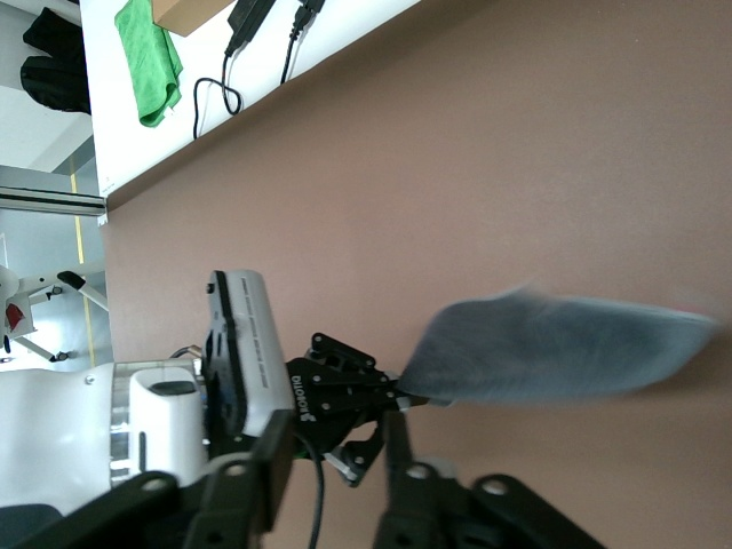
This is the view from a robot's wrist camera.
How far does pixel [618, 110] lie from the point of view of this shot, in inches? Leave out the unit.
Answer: 17.5
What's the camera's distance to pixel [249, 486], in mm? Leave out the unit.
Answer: 112
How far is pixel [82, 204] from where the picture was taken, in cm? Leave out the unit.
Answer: 108.2
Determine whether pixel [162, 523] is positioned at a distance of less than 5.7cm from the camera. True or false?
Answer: False.
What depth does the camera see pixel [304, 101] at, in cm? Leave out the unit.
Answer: 70.5
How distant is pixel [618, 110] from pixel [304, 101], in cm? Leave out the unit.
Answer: 45.5
